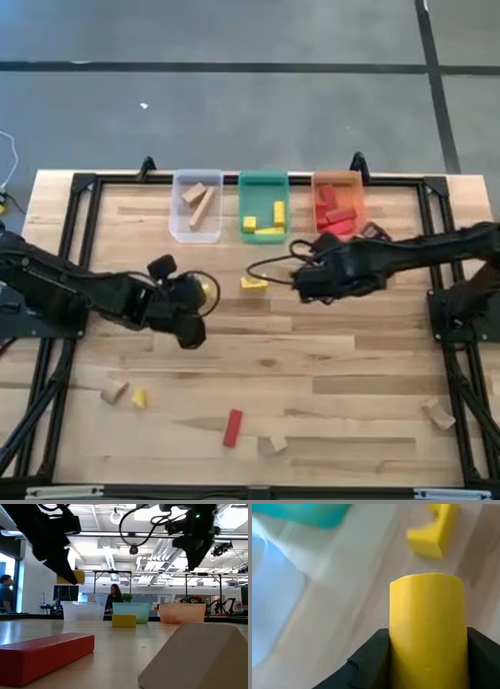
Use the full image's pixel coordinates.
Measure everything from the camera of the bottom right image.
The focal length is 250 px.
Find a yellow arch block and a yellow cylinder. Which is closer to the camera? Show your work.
Yellow arch block: at (443, 520), depth ≈ 21.0 cm
Yellow cylinder: at (429, 651), depth ≈ 8.2 cm
Comparison: 8.2 < 21.0
Answer: yellow cylinder
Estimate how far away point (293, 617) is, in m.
0.254
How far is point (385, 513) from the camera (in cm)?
26.3
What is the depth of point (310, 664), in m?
0.230
